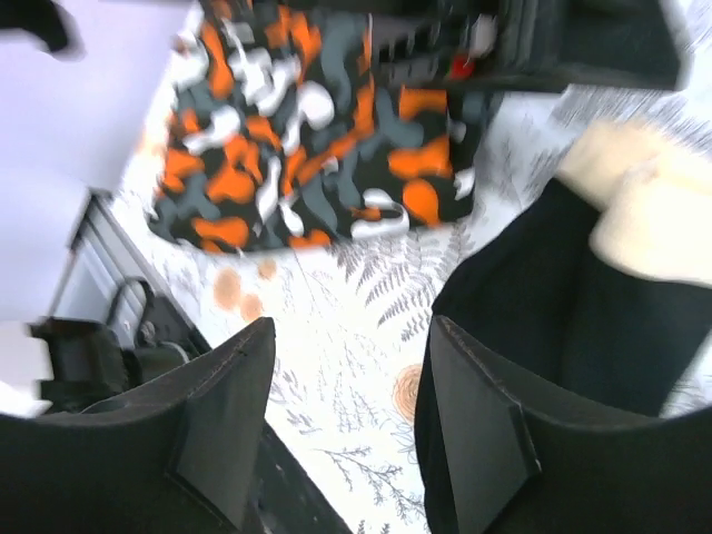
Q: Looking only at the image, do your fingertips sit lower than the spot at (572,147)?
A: yes
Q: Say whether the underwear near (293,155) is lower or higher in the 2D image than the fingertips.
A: higher
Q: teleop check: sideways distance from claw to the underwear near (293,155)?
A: left: 0.052 m
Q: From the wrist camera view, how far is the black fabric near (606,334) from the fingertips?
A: 0.156 m
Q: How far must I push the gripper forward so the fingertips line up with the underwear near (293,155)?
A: 0.225 m
